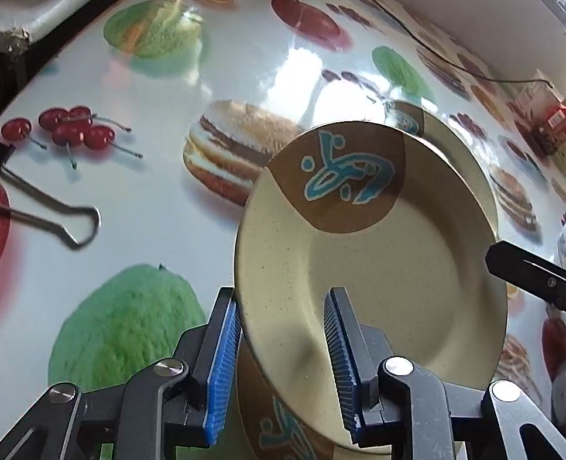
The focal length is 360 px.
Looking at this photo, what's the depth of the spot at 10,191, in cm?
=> Roughly 14.1 cm from the viewpoint.
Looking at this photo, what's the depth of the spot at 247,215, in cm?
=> Roughly 12.6 cm from the viewpoint.
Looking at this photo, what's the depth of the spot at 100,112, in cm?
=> Roughly 18.3 cm from the viewpoint.
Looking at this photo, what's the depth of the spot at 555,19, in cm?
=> Roughly 48.3 cm from the viewpoint.
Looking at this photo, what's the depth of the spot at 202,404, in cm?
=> Roughly 7.1 cm from the viewpoint.
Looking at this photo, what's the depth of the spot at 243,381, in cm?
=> Roughly 14.3 cm from the viewpoint.
